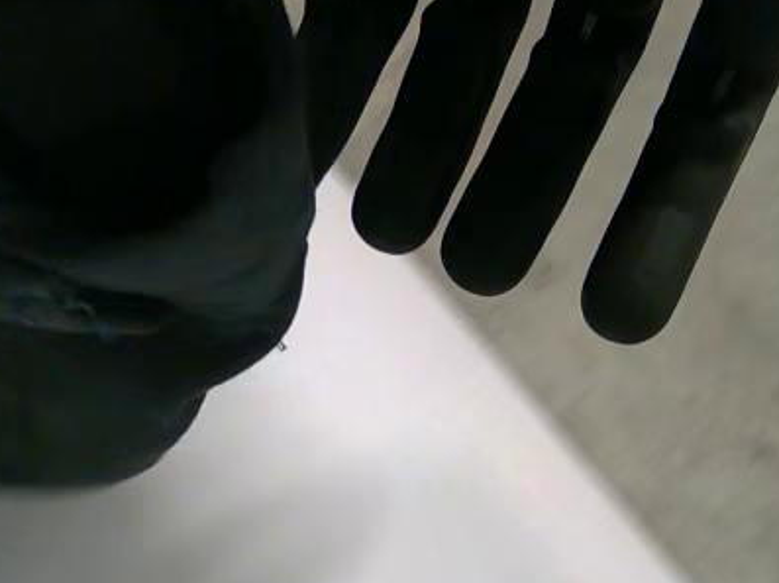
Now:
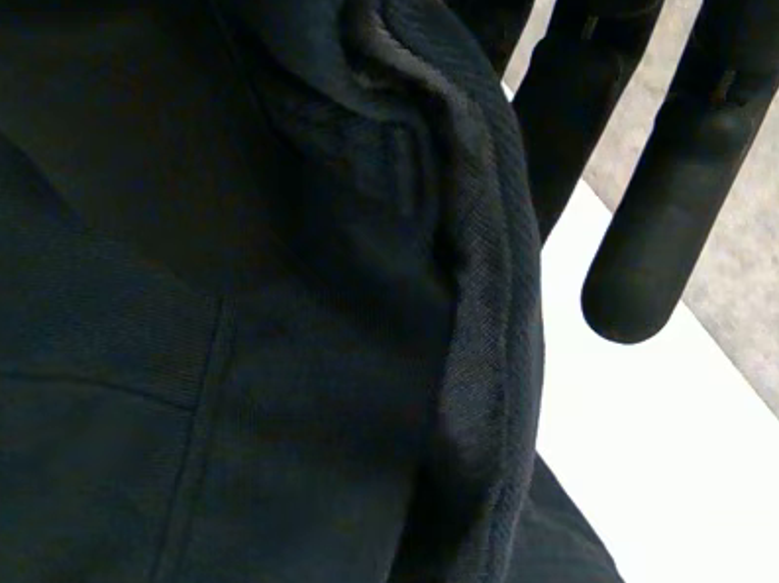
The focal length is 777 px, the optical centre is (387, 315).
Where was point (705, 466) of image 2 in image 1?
[571, 565]
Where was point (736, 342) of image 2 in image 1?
[591, 437]
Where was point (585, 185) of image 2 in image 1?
[430, 281]
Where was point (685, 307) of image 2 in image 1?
[534, 404]
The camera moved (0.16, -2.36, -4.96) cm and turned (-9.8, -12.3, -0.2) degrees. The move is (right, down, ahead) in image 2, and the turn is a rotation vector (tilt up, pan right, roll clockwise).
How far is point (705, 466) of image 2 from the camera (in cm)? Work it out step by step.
Same point in image 1: (571, 565)
Lens distortion: small
Without the rotation = (571, 565) rotated by (9.8, 12.3, 0.2) degrees = (747, 438)
Disparity in x = 747 − 705 = 42 px
Pixels from centre = 747 − 387 = 360 px
Depth = (focal length × move right − pixels from centre × move ahead) / disparity = (777 × 0.16 − 360 × (-4.96)) / 42 = (124.32 − (-1785.6)) / 42 = 1909.92 / 42 = 45.5 cm
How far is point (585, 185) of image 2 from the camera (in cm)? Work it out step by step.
Same point in image 1: (430, 281)
Lens distortion: small
Without the rotation = (430, 281) rotated by (9.8, 12.3, 0.2) degrees = (606, 142)
Disparity in y = 142 − 185 = -43 px
Pixels from centre = 142 − 315 = -173 px
Depth = (focal length × move down − pixels from centre × move ahead) / disparity = (777 × (-2.36) − (-173) × (-4.96)) / (-43) = (-1833.72 − 858.08) / (-43) = -2691.8 / (-43) = 62.6 cm
